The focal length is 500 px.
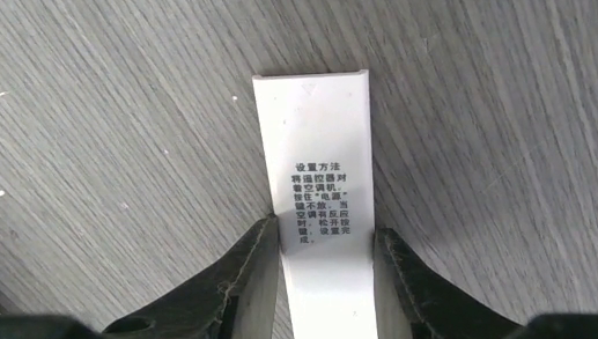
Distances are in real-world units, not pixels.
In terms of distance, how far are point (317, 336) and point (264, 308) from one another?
0.073 metres

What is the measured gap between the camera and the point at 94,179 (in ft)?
0.488

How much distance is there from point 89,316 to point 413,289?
129mm

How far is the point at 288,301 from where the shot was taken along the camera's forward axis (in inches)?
6.24

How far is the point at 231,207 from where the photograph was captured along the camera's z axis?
0.491 ft

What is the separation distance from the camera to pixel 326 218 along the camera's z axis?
14.3 cm

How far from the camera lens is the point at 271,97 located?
128 millimetres

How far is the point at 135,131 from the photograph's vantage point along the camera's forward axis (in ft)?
0.459

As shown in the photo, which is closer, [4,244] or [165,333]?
[165,333]

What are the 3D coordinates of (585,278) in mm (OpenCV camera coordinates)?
(92, 35, 152)

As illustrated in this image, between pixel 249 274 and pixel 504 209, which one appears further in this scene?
pixel 504 209

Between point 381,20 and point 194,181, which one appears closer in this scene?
point 381,20

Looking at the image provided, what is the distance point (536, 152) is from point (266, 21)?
8.0cm

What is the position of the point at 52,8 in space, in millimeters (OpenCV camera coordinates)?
(-59, -39, 126)

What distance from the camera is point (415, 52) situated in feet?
0.404

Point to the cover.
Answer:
(319,154)

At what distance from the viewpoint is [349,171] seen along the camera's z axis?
135 millimetres

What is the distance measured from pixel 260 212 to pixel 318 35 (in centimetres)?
5.5
